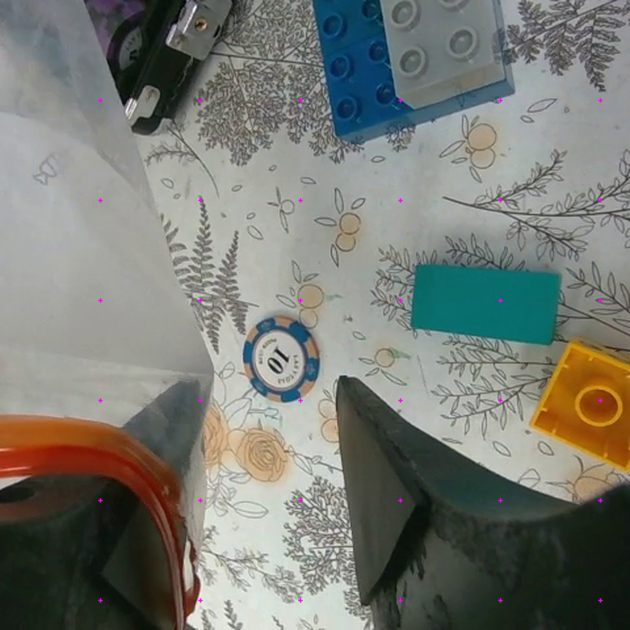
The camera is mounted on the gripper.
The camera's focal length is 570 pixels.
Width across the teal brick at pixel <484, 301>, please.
It's about 2.5 centimeters across.
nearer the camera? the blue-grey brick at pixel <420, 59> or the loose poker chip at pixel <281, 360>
The blue-grey brick is nearer.
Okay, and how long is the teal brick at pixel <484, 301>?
About 5.0 centimeters, I think.
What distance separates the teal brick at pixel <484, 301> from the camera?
20.4 centimeters, roughly.
